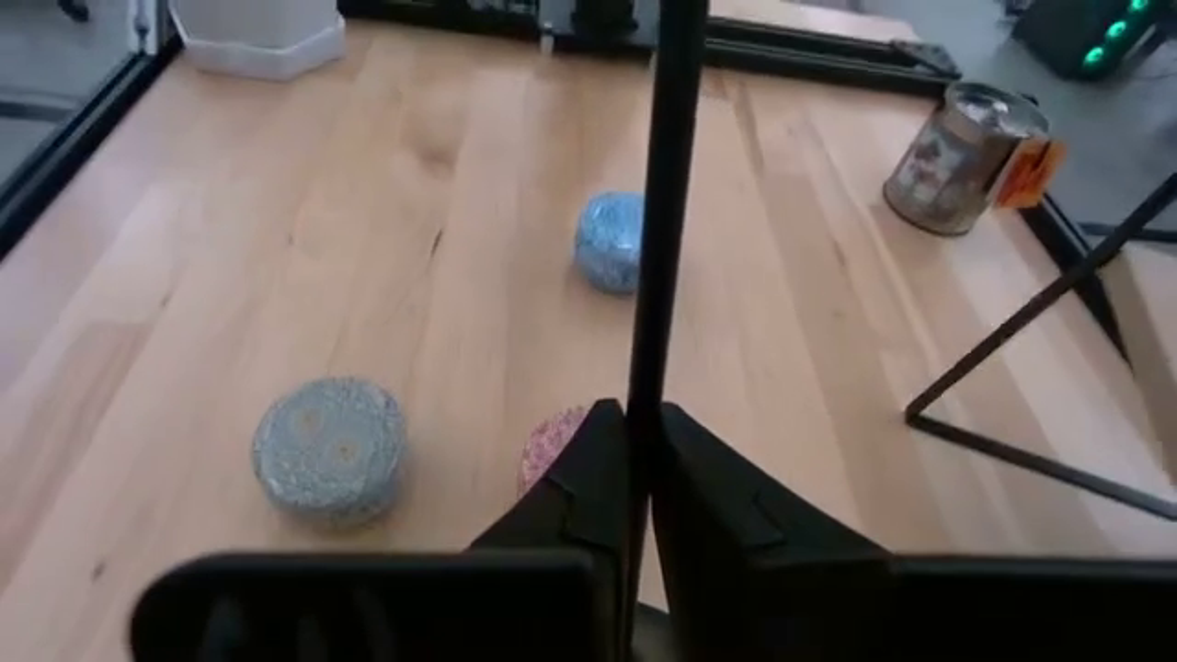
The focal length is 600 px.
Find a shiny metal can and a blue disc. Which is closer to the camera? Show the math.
Shiny metal can: at (946, 175), depth ≈ 44.4 cm
Blue disc: at (607, 254), depth ≈ 35.6 cm
Compare the depths: 35.6 < 44.4
Answer: blue disc
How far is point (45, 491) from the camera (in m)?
0.258
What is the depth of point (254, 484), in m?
0.273
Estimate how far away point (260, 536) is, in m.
0.260
